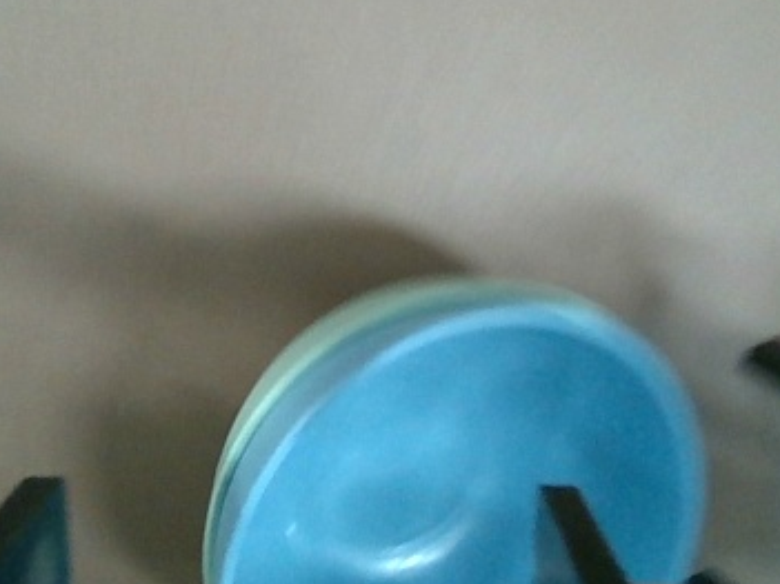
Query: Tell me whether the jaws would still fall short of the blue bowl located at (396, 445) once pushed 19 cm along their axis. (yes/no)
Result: No.
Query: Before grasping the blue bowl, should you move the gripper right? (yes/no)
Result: Yes.
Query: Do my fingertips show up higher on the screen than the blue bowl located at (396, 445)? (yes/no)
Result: No.
